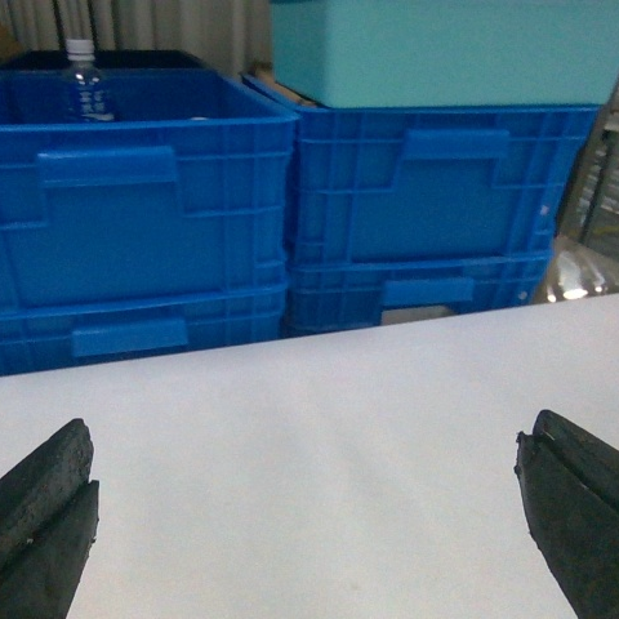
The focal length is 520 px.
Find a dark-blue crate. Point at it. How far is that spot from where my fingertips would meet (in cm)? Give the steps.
Where the fingertips would meet: at (311, 439), depth ≈ 10.0 cm
Dark-blue crate: at (392, 183), depth ≈ 51.6 cm
Forward = object depth - fingertip depth = 51.6 - 10.0 = 41.6 cm
Right of the fingertips ≈ 11.6 cm
Down from the fingertips ≈ -16.0 cm
Distance = √(forward² + right² + down²) = √(41.6² + 11.6² + (-16.0)²) = 46.1 cm
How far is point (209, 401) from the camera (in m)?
0.439
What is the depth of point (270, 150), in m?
0.438
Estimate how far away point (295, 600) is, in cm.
29.0
